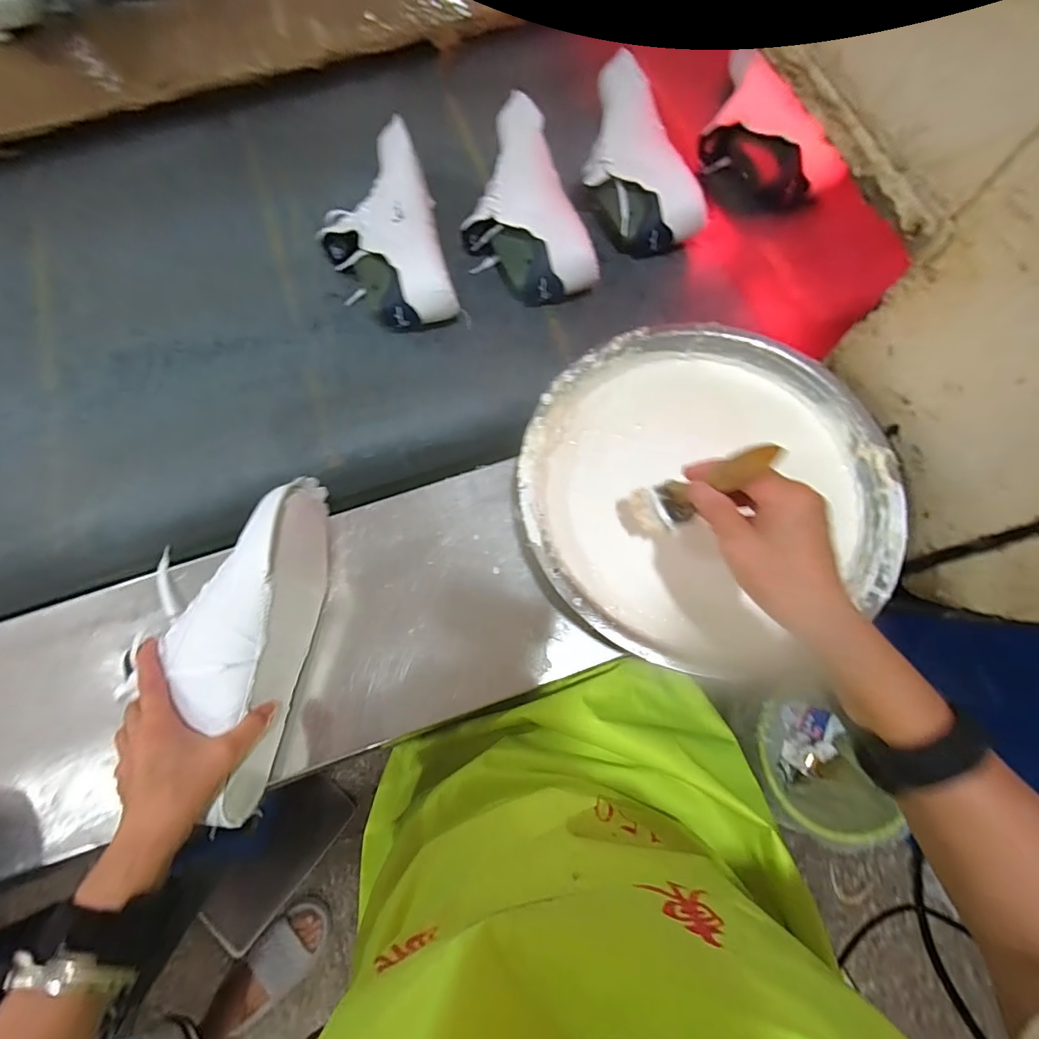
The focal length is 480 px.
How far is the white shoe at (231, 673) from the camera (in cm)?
43.9
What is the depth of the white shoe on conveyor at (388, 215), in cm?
62.8
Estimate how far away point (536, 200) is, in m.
0.596
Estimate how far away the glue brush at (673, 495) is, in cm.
35.9
